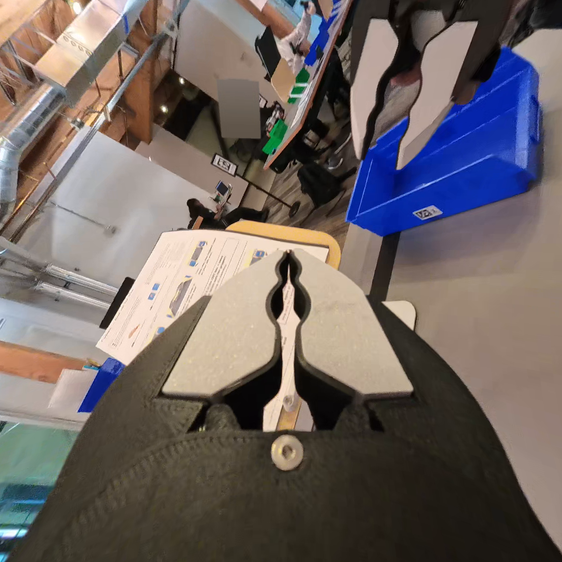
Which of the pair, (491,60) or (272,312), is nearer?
(272,312)

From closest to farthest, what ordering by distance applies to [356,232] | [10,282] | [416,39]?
1. [416,39]
2. [356,232]
3. [10,282]

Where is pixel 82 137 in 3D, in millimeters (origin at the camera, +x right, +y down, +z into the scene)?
(-2867, -2080, 3794)

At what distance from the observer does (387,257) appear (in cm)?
54.1

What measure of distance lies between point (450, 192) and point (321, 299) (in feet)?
1.35

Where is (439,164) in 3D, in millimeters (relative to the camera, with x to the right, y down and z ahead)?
(330, -241, 514)

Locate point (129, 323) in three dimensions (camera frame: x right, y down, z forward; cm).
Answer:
(-29.6, 8.4, 52.2)

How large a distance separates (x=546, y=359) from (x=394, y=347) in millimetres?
328

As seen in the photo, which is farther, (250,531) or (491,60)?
(491,60)

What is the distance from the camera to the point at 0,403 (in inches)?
115.85

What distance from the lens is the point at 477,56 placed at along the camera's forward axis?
15.5cm

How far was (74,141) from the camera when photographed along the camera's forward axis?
3.78 m

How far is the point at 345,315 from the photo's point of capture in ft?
0.28

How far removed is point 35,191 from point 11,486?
13.639ft

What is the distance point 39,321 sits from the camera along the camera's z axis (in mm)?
3089

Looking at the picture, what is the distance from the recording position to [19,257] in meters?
2.86

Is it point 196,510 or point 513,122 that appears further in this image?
point 513,122

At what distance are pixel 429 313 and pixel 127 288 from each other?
1597 millimetres

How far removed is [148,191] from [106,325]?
11.688ft

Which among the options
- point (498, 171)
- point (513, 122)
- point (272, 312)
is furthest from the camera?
point (513, 122)

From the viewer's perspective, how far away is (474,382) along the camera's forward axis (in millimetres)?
320

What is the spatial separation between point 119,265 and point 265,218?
2423 millimetres

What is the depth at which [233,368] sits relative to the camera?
0.229 feet
